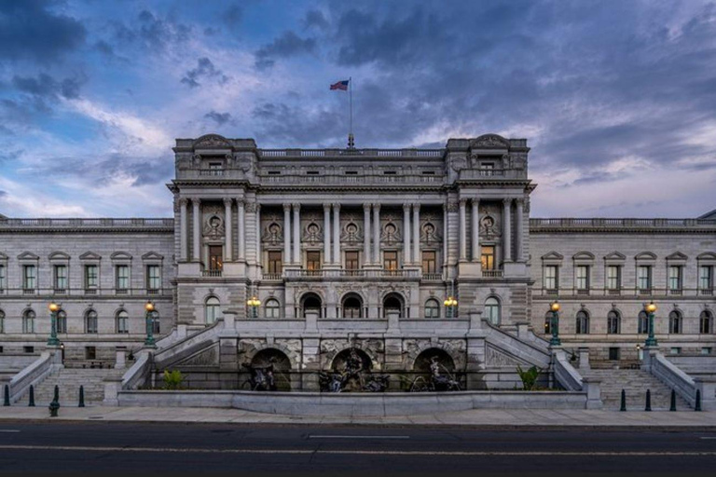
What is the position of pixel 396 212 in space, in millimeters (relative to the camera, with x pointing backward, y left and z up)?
(-51594, -4091, 2711)

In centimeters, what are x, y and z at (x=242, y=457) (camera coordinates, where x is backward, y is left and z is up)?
(-1455, 343, -655)

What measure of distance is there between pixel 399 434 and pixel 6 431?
15.1 metres

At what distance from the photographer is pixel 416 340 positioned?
32062 mm

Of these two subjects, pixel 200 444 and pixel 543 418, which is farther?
pixel 543 418

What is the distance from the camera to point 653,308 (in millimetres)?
31125

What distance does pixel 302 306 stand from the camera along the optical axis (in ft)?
158

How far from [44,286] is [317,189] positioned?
101ft

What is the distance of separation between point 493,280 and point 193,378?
94.9 feet

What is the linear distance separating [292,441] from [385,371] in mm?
15554

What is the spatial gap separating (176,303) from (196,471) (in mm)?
38023

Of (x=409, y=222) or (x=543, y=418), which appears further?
(x=409, y=222)

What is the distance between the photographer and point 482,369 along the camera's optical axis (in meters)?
31.4

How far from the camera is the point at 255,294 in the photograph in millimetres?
48406

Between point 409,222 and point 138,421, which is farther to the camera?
point 409,222

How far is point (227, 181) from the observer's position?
47656 millimetres

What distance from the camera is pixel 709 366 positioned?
32688 mm

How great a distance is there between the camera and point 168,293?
170 ft

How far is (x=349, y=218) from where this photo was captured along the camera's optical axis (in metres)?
51.5

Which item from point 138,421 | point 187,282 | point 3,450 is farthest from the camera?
point 187,282

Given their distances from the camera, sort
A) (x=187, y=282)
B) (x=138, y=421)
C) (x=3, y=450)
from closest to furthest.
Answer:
(x=3, y=450)
(x=138, y=421)
(x=187, y=282)

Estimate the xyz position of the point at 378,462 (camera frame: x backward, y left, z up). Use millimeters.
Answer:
(-14016, -576, -6441)

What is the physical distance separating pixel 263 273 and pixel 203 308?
695cm
